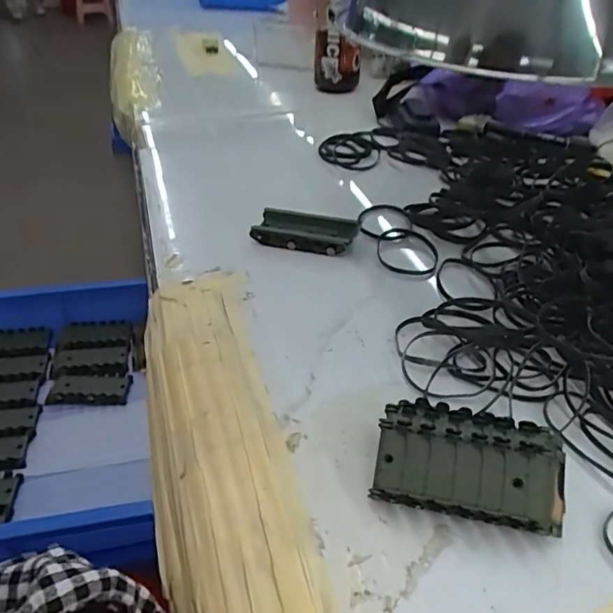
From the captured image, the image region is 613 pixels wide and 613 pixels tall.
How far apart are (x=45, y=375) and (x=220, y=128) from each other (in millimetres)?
425

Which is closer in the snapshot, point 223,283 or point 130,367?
point 223,283

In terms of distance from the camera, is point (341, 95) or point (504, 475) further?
point (341, 95)

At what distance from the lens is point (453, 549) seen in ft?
0.883

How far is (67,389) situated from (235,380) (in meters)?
0.397

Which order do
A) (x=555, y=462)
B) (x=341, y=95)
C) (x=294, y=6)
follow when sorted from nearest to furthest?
(x=555, y=462) → (x=341, y=95) → (x=294, y=6)

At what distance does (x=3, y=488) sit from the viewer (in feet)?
1.776

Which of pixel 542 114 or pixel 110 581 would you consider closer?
pixel 110 581

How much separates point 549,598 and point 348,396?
15.5cm

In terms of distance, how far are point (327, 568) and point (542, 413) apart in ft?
0.566

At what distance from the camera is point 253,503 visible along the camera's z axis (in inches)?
11.03

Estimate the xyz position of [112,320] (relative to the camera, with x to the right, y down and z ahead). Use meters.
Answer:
(-0.270, 0.019, 0.740)

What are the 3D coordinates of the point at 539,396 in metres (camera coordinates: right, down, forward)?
(0.150, 0.058, 0.343)

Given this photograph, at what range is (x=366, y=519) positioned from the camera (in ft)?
0.926

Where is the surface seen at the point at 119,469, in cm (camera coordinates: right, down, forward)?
(-20.6, 17.9, 58.4)

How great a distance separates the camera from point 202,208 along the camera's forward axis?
0.987 meters

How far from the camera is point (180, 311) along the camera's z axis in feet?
1.367

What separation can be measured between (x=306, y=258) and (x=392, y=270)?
0.079 m

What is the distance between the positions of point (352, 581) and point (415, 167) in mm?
481

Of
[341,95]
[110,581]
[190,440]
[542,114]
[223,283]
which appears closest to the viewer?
[110,581]

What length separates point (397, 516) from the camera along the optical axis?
0.930 ft

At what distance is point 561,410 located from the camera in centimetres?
34.7

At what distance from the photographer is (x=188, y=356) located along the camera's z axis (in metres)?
0.366
